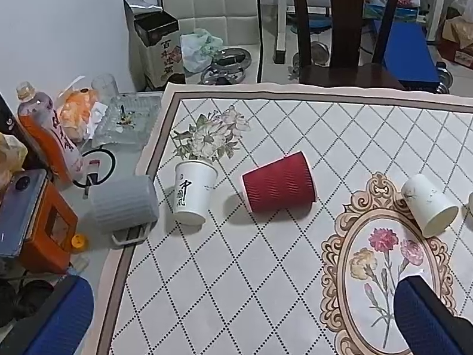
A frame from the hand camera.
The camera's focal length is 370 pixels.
<question>Check whether the red ribbed paper cup near 283,184 measures more than 22 cm from side to side.</question>
<answer>no</answer>
<question>Checking: how far is the red ribbed paper cup near 283,184 from my camera right now, in cm?</question>
<answer>55.5 cm</answer>
<question>For this image, determine the depth of the white cup near 429,203. Use cm.</question>
<answer>51.7 cm</answer>
